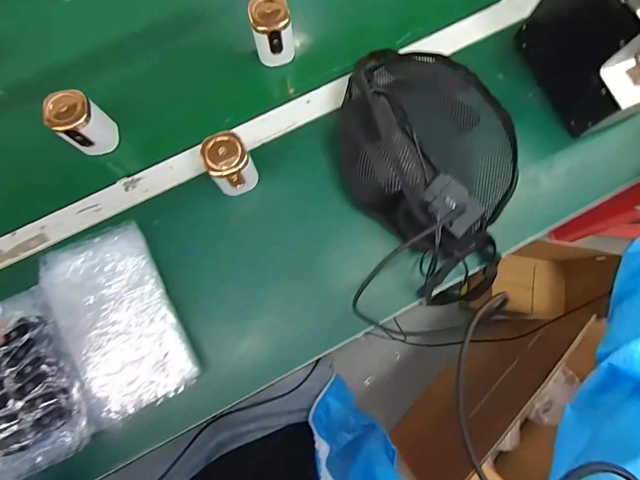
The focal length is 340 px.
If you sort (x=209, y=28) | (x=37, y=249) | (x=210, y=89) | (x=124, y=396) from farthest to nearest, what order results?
(x=210, y=89) → (x=209, y=28) → (x=37, y=249) → (x=124, y=396)

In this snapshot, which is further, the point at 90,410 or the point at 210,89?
the point at 210,89

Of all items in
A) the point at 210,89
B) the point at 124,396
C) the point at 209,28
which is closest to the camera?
the point at 124,396

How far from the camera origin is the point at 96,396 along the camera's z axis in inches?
15.81

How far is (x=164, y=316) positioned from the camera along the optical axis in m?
0.420

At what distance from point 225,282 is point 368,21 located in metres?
0.665

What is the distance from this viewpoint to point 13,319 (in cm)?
43.4

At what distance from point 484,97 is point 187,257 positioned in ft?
1.434

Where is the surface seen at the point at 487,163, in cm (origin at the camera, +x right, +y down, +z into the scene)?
(22.2, -10.1, 45.5)

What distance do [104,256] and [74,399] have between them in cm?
17.3

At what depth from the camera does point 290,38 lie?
49.5cm

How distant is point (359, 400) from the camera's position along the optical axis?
108.7cm

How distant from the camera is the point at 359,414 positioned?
62.3 cm

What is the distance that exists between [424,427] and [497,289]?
1.932 feet

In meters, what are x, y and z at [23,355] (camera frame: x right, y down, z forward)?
(-0.365, 0.143, 0.422)

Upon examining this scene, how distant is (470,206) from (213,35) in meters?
0.564

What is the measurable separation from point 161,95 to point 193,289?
1.452ft

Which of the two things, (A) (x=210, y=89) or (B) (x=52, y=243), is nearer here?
(B) (x=52, y=243)

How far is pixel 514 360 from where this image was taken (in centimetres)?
82.8

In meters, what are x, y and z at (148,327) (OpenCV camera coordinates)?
(-0.209, 0.106, 0.418)

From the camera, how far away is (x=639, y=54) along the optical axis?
1.393 ft

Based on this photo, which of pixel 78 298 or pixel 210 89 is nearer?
pixel 78 298

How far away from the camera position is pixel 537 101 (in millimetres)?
507
